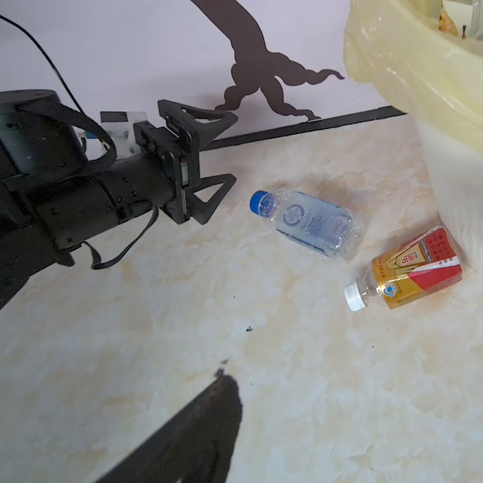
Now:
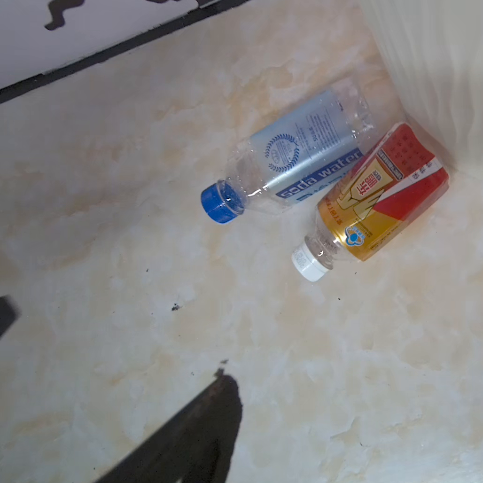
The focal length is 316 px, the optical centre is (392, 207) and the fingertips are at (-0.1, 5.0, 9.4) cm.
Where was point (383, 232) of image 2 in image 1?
[409, 292]
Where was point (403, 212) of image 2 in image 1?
[427, 284]
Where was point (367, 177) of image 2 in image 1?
[409, 253]
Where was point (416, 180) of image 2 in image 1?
[440, 266]
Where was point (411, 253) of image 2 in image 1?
[431, 322]
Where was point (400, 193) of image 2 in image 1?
[427, 271]
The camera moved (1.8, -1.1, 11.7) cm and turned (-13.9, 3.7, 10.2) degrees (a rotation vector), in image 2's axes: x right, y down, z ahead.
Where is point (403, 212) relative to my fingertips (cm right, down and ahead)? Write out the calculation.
In image 1: (427, 284)
Lens distortion: small, but non-square pixels can throw off triangulation
Depth ~ 22.5 cm
Right of the camera = (x - centre x) * depth / focal length = (403 - 392) * 22.5 / 316 = 0.8 cm
Down from the camera = (y - centre y) * depth / focal length = (212 - 207) * 22.5 / 316 = 0.4 cm
Offset = (right, down, depth) - fingertips = (0.8, 0.4, 22.5) - (-0.1, 5.0, 9.4) = (0.9, -4.6, 13.1) cm
Between the fingers? no
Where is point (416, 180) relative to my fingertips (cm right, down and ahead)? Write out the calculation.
In image 1: (440, 266)
Lens distortion: small, but non-square pixels can throw off triangulation
Depth ~ 22.1 cm
Right of the camera = (x - centre x) * depth / focal length = (416 - 392) * 22.1 / 316 = 1.7 cm
Down from the camera = (y - centre y) * depth / focal length = (180 - 207) * 22.1 / 316 = -1.9 cm
Offset = (right, down, depth) - fingertips = (1.7, -1.9, 22.1) - (-0.1, 5.0, 9.4) = (1.8, -6.9, 12.7) cm
Between the fingers? no
